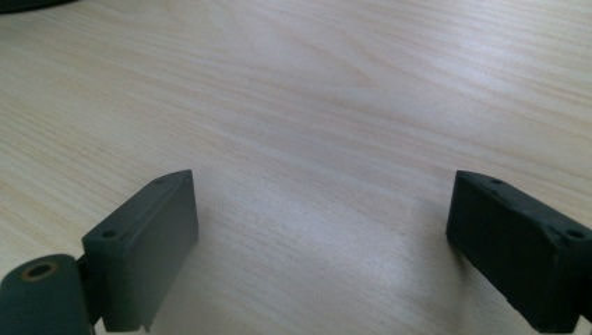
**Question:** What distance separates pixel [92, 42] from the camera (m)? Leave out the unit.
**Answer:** 0.157

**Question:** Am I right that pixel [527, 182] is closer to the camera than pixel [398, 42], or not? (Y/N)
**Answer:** Y.

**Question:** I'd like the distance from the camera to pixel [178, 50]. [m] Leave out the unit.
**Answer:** 0.152

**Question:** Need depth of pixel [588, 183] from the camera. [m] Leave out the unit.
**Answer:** 0.114

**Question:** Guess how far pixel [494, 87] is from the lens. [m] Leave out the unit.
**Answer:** 0.137

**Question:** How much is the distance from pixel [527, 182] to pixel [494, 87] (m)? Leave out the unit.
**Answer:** 0.048

